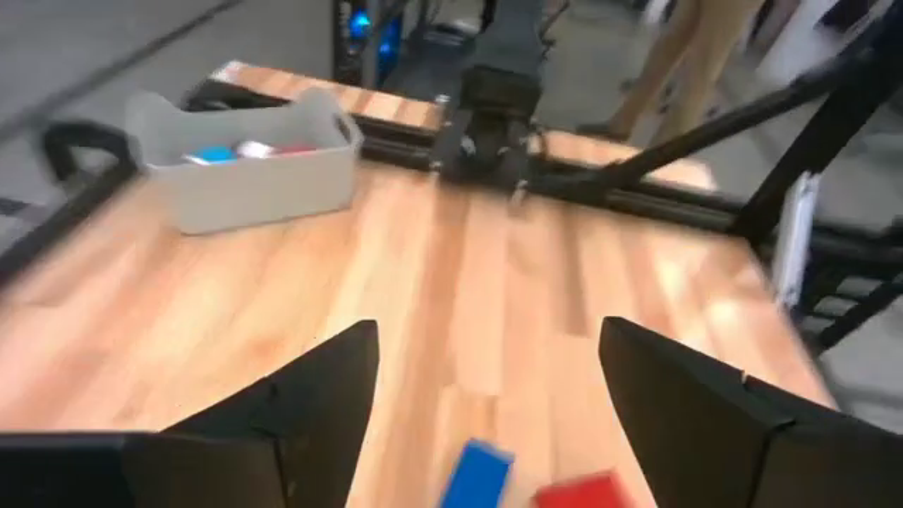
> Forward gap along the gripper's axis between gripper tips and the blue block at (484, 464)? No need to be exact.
15cm.
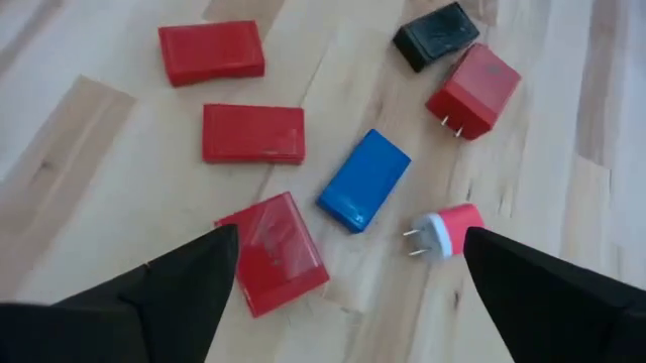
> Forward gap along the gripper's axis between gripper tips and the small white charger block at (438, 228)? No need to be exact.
8cm.
